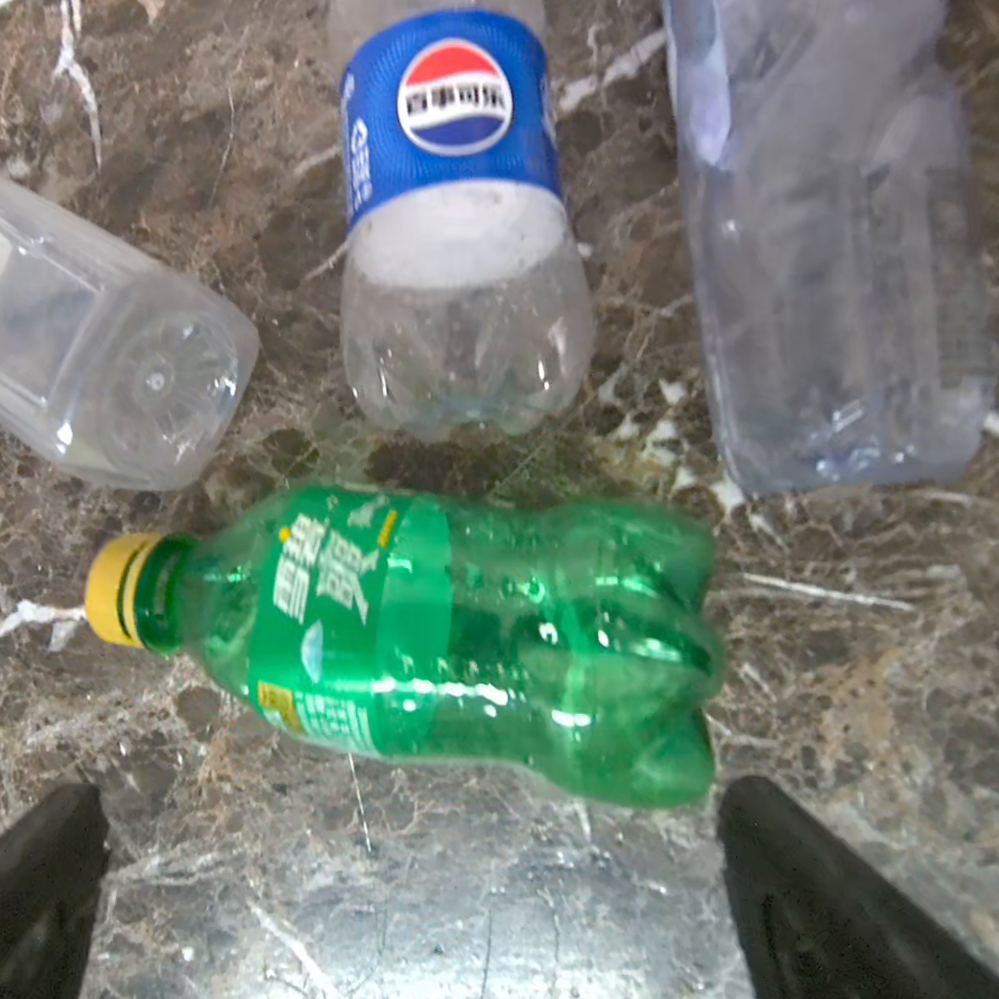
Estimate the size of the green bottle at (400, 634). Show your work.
True size ≈ 15.9 cm
Edges: (86, 606), (721, 663)
Apparent size = sqrt((721 - 86)^2 + (663 - 606)^2) = 638 px
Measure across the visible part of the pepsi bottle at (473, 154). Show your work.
True size ≈ 5.1 cm
Edges: (344, 161), (556, 151)
Apparent size = sqrt((556 - 344)^2 + (161 - 151)^2) = 212 px
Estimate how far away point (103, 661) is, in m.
0.221
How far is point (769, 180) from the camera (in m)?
0.138
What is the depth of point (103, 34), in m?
0.246
